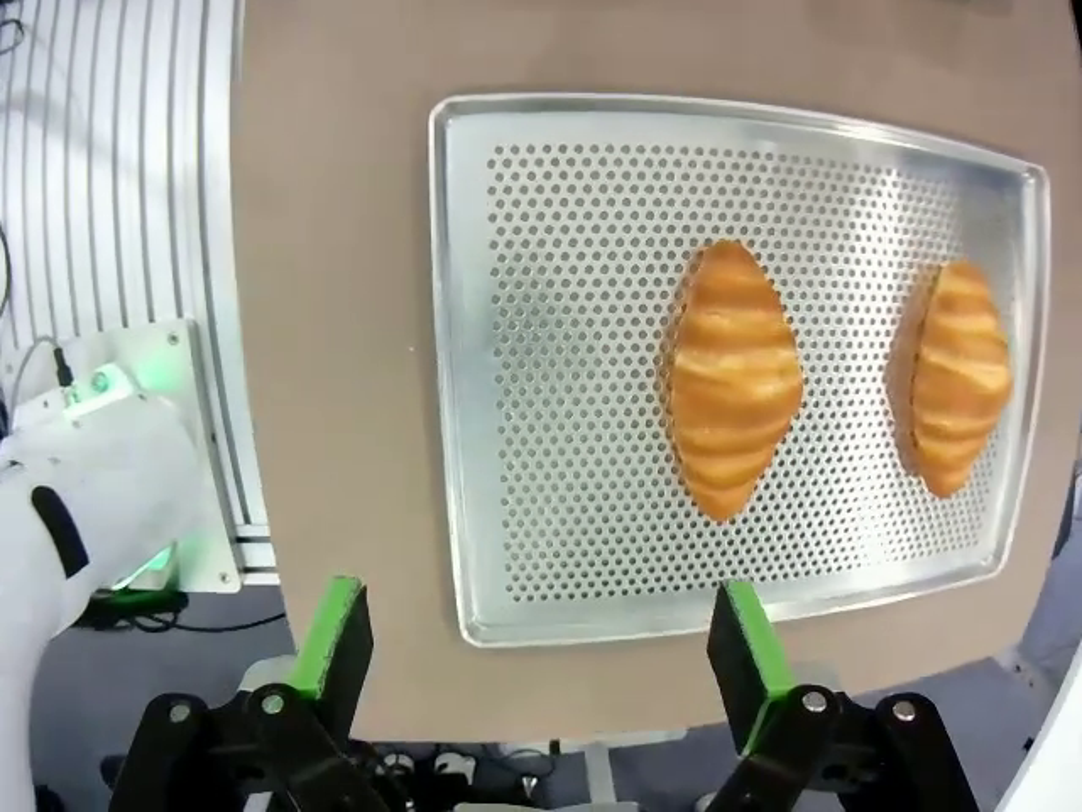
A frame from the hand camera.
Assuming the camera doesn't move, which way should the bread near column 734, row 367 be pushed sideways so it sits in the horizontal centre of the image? Left
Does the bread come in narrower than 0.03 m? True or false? False
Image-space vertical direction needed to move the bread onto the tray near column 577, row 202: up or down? Up
